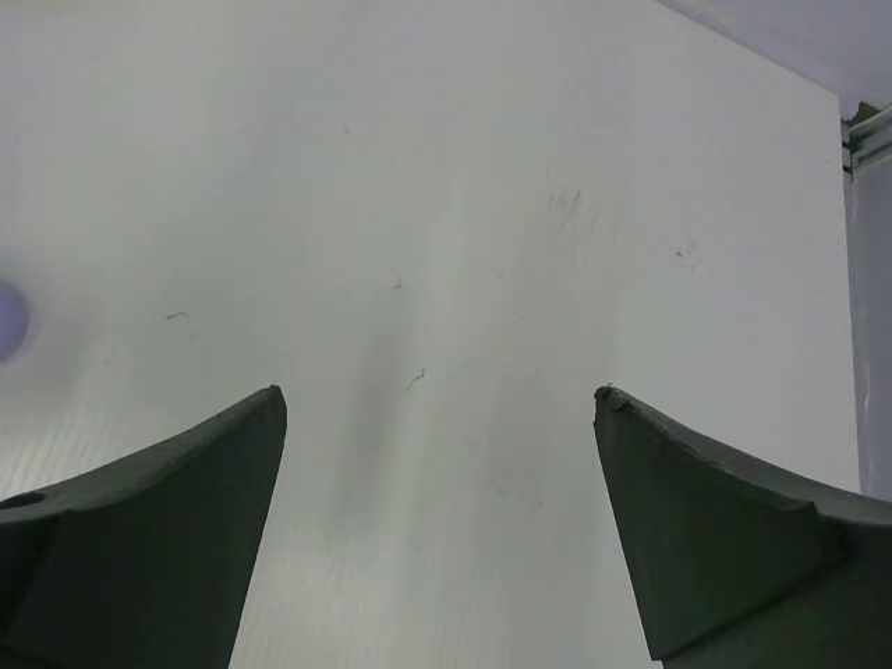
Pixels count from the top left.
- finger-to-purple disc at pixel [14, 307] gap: 22.7 centimetres
